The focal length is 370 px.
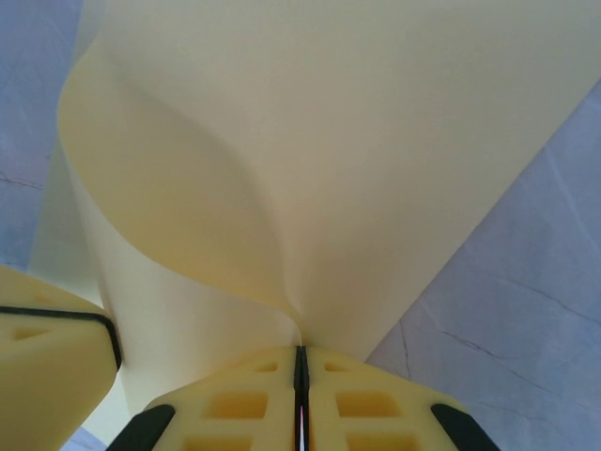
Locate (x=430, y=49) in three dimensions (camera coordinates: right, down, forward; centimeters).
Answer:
(2.4, -3.1, 6.5)

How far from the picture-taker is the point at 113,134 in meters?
0.089

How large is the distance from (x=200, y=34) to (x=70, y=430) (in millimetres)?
83

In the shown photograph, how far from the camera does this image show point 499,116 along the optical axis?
6.4cm

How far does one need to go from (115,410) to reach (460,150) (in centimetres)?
13.4

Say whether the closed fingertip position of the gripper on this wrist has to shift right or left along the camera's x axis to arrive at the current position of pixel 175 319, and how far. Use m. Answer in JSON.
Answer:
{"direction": "left", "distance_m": 0.031}

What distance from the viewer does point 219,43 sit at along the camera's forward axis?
7.6 centimetres

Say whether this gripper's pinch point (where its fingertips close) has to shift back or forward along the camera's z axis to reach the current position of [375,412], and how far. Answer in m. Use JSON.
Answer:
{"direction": "back", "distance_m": 0.023}

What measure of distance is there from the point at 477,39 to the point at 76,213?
0.106 metres

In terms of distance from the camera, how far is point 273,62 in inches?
2.91

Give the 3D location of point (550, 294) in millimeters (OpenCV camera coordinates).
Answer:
(49, 13, 71)

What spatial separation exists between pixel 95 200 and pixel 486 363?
0.099 metres

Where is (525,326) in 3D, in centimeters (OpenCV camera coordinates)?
(4.6, 2.0, 7.4)

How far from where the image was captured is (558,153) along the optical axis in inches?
2.49

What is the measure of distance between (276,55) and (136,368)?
0.259 ft

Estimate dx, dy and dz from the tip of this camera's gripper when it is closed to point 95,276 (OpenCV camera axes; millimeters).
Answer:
(-60, -21, 14)

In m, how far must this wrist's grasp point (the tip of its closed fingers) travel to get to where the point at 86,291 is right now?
0.070

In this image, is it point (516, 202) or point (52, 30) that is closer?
point (516, 202)

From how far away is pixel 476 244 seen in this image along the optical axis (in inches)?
2.84

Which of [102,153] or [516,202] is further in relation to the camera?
[102,153]

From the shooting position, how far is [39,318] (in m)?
0.071

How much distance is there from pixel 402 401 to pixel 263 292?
38 mm

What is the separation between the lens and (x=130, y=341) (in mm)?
88

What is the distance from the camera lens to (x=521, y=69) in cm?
6.1
